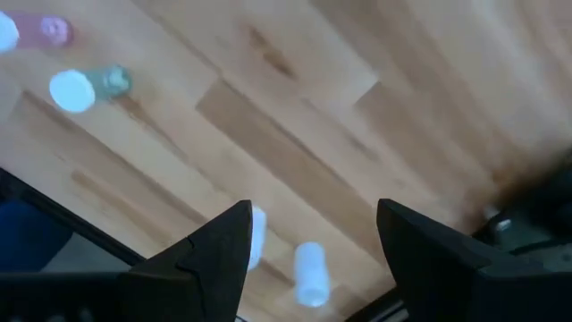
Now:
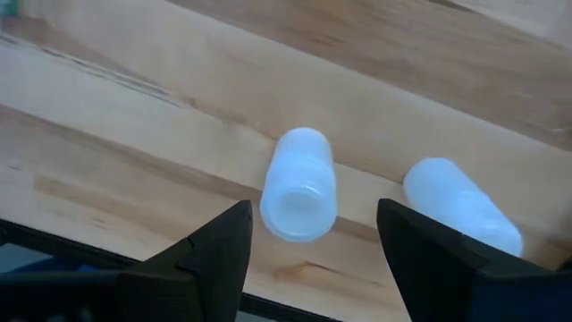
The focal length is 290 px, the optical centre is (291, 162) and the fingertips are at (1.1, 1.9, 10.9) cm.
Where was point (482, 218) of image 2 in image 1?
[318, 282]
